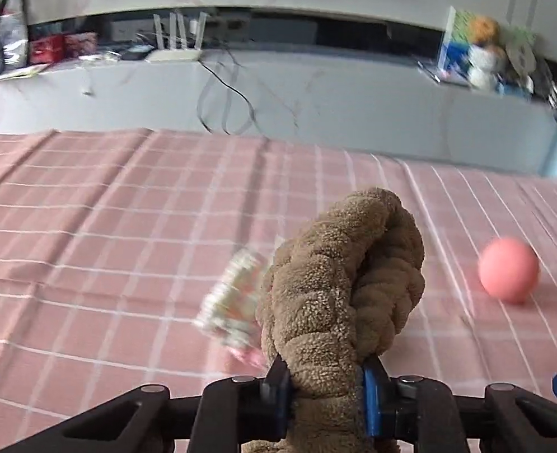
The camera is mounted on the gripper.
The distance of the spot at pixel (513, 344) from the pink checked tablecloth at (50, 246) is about 41.4 cm.
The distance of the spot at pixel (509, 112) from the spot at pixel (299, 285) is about 154.6 cm.
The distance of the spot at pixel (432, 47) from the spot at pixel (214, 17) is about 86.9 cm.
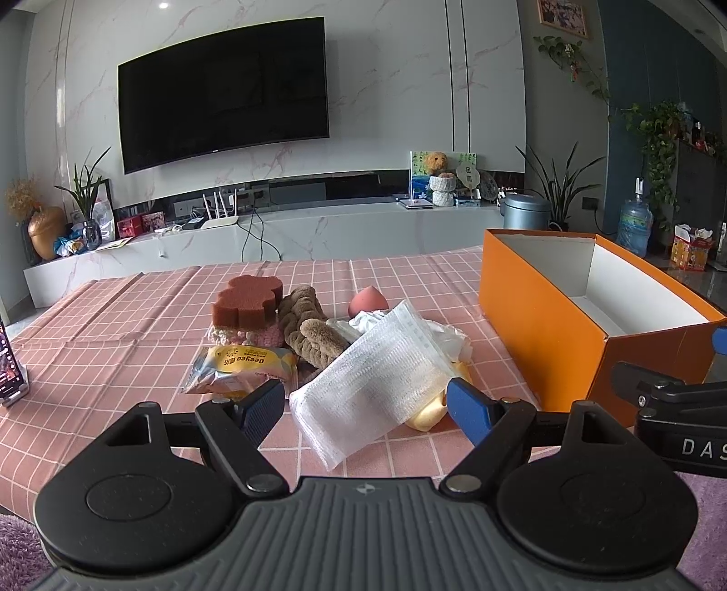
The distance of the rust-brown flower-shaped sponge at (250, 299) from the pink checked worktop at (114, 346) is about 27.1 cm.
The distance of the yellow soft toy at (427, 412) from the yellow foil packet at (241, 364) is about 19.3 cm.
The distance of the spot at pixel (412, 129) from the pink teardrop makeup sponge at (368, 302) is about 154.2 cm.
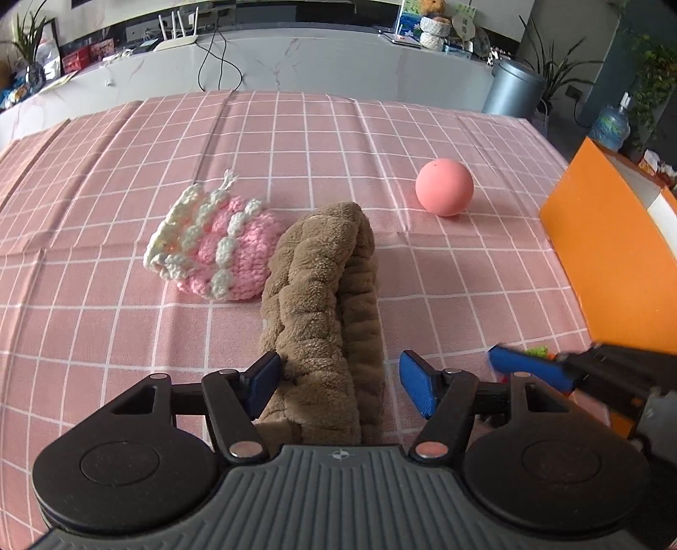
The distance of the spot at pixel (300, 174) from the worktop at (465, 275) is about 17.8 cm.
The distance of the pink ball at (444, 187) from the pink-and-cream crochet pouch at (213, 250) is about 18.8 cm.
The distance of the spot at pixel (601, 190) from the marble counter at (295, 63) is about 128.9 cm.
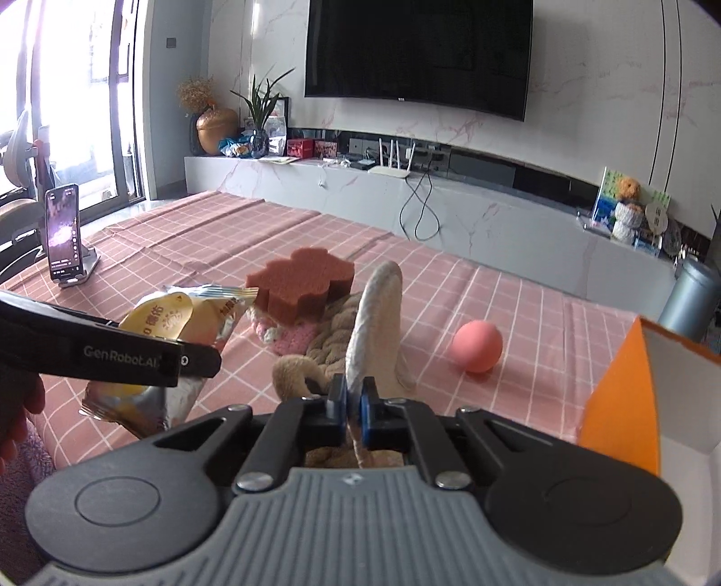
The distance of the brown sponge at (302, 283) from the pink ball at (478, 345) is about 17.7 cm.
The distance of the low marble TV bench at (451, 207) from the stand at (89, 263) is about 135.8 cm.
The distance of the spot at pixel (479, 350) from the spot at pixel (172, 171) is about 289.7 cm.
